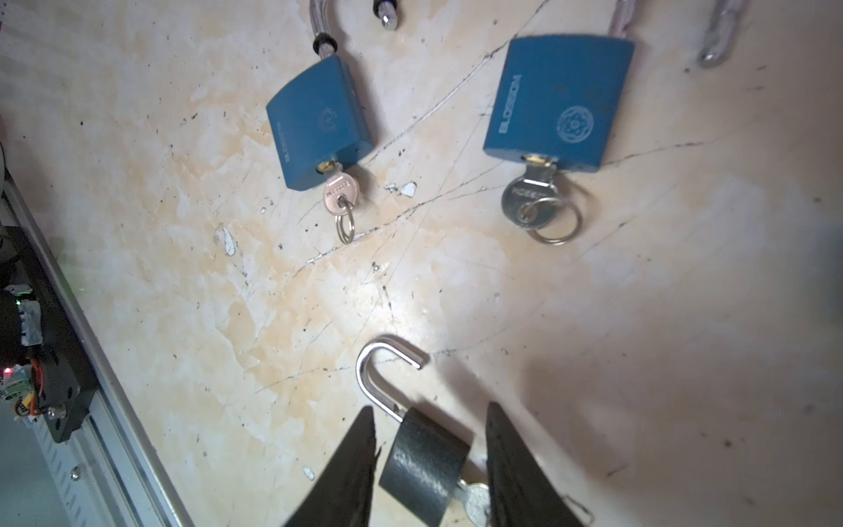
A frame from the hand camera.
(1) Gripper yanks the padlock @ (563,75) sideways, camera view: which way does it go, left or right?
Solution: left
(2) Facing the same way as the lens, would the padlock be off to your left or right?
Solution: right
